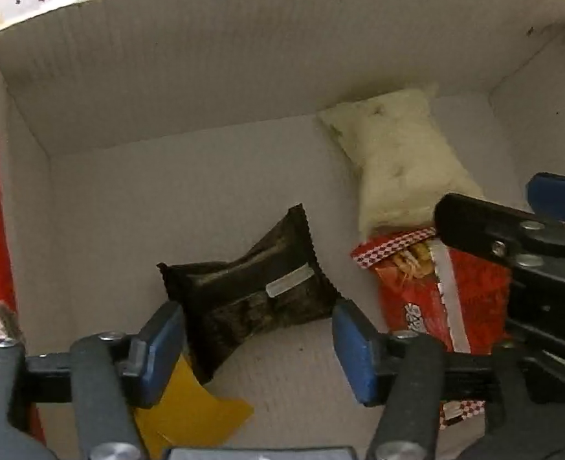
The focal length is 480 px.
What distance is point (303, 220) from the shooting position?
236 millimetres

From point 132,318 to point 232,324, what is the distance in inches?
2.06

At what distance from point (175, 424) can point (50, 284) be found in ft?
0.26

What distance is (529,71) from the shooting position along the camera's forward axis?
0.26 meters

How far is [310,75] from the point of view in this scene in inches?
8.79

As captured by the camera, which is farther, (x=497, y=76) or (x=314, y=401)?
(x=497, y=76)

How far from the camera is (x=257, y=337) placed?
0.23 metres

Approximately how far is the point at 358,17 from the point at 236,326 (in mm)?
142

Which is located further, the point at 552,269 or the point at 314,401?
the point at 314,401

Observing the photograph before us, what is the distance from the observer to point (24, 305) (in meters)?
0.13

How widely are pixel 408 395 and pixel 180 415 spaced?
0.466ft

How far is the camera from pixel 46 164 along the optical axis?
0.728 feet

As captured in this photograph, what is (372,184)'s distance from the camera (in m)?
0.23

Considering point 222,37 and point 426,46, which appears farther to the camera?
point 426,46

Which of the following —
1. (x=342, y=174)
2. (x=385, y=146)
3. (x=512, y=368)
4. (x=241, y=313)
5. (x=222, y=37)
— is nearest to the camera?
(x=512, y=368)

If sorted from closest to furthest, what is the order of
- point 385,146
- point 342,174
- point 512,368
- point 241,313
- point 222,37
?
point 512,368, point 222,37, point 241,313, point 385,146, point 342,174

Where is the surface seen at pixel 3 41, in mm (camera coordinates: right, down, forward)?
(-94, -62, 135)

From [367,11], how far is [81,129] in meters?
0.14

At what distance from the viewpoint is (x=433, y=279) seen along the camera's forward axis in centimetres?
22.4

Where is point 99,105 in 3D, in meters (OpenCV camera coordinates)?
(-0.080, -0.054, 0.197)

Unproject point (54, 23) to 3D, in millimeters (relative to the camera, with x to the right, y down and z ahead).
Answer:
(-76, -69, 140)

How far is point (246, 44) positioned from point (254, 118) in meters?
0.07

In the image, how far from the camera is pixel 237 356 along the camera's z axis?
229mm
